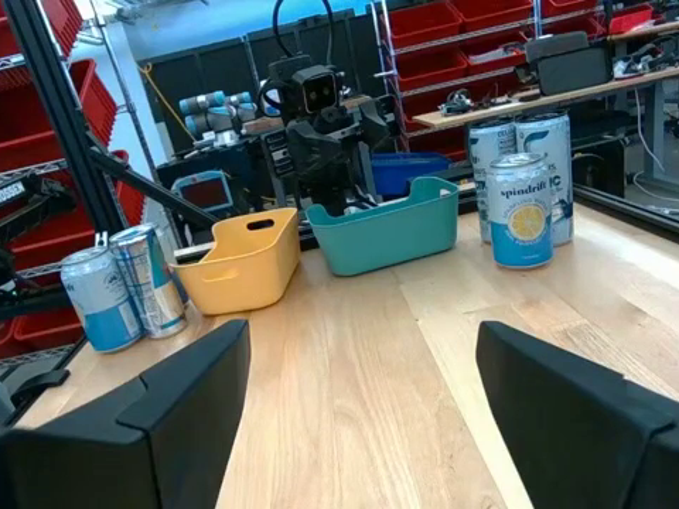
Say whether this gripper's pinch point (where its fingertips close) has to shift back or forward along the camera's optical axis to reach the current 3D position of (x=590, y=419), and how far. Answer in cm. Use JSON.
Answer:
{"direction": "back", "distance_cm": 4.0}

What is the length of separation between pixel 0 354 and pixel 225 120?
1806 millimetres

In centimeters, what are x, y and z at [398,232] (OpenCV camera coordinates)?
(7.6, -2.8, 60.4)

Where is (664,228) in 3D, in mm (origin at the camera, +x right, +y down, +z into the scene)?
(372, -30, 535)

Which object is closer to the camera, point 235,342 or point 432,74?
point 235,342

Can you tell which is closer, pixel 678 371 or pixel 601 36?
pixel 678 371

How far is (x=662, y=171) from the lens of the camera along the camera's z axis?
3.293 meters

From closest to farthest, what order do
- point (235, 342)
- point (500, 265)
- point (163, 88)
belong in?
point (235, 342) < point (500, 265) < point (163, 88)

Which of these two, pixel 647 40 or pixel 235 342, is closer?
pixel 235 342

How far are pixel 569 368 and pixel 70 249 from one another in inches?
73.42

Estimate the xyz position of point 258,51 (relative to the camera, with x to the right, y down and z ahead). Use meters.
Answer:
(-0.721, -1.784, 4.003)

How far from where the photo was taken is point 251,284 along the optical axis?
0.563 m

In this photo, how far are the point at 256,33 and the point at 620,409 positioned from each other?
4.447 metres

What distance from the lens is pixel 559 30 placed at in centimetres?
358.0

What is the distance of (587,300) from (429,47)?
3.470m

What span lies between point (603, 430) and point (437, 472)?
25.4 centimetres

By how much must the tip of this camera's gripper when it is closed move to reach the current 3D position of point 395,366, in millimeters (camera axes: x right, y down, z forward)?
(43, 81, 301)

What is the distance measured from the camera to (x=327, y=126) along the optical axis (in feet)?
1.893

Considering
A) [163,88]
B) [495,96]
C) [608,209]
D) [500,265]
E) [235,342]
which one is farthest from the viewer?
[163,88]

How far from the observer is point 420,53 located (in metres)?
3.532

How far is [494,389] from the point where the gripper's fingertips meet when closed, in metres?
0.030

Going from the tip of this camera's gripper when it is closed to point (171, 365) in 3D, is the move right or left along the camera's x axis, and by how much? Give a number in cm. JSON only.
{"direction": "left", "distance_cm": 3.5}

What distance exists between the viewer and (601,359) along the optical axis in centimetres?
36.3

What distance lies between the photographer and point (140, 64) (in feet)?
12.776

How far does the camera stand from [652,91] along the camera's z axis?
318.8 cm

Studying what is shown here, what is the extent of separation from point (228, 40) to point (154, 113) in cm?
91.2

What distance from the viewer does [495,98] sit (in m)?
3.169
